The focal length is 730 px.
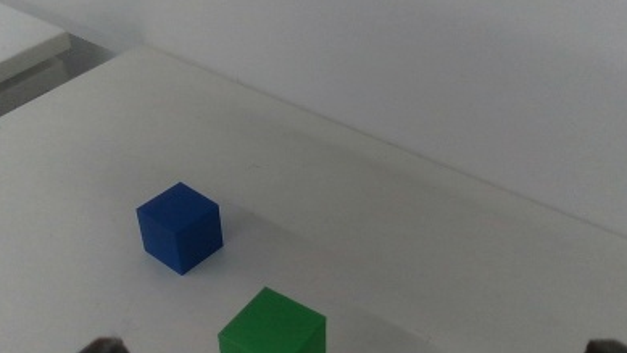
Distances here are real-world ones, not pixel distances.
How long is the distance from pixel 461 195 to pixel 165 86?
0.374 m

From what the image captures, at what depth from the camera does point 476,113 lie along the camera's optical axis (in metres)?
0.694

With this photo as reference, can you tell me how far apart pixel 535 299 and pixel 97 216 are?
0.403 meters

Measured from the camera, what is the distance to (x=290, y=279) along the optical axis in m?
0.628

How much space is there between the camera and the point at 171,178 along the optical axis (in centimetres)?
73.1

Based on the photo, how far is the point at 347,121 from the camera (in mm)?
808

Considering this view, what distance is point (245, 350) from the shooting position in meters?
0.443

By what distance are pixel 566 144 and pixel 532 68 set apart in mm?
77

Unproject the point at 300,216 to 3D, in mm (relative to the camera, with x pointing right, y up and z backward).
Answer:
(-12, -38, -686)

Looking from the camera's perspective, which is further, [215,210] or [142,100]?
[142,100]

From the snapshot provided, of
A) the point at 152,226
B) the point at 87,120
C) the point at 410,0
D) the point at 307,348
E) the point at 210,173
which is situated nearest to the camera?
the point at 307,348

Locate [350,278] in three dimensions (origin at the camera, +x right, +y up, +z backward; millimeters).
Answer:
(32, -88, -627)

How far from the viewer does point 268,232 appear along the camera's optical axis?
0.670 m

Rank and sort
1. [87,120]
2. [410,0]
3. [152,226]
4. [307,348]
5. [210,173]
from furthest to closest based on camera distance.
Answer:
[87,120] → [210,173] → [410,0] → [152,226] → [307,348]

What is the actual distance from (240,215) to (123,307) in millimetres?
141

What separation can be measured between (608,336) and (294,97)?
42.6 cm

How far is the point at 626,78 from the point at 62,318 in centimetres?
49.7

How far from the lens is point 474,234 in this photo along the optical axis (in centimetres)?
66.2

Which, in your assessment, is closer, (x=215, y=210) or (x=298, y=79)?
(x=215, y=210)

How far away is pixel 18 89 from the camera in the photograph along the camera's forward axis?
933 millimetres

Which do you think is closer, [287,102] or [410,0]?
[410,0]

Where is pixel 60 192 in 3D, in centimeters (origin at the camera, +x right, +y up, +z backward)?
(-24.7, -1.6, -71.6)

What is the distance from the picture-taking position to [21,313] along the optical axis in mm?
602
